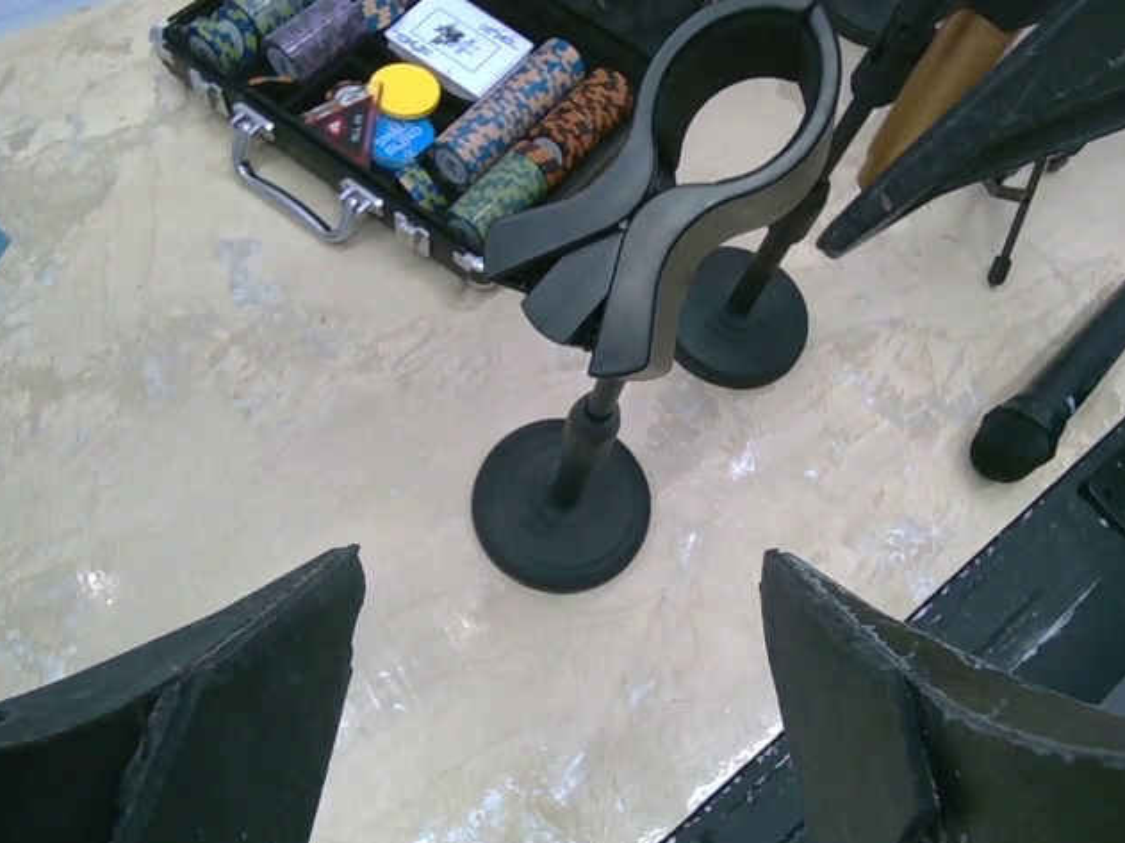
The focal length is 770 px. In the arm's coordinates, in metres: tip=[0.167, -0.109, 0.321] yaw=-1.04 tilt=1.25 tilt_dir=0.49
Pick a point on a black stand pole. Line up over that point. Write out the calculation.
Black stand pole: pixel (560, 507)
Going straight down, the gripper lands at: (504, 695)
Offset right in the image: about 0.027 m
Offset up in the image: about 0.108 m
Image right, in the arm's axes = (cos(yaw), sin(yaw)) = (cos(-1.04), sin(-1.04)) = (0.506, -0.862)
Image up, in the arm's axes = (-sin(yaw), cos(yaw)) = (0.862, 0.506)
Move = offset right * image right + offset up * image up = 0.027 * (0.506, -0.862) + 0.108 * (0.862, 0.506) = (0.107, 0.031) m
Target = tip + move = (0.167, -0.109) + (0.107, 0.031) = (0.274, -0.078) m
Distance to move = sqrt(0.107^2 + 0.031^2) = 0.111 m
Lined up already (within 0.02 m)? 0.111 >= 0.02, so no
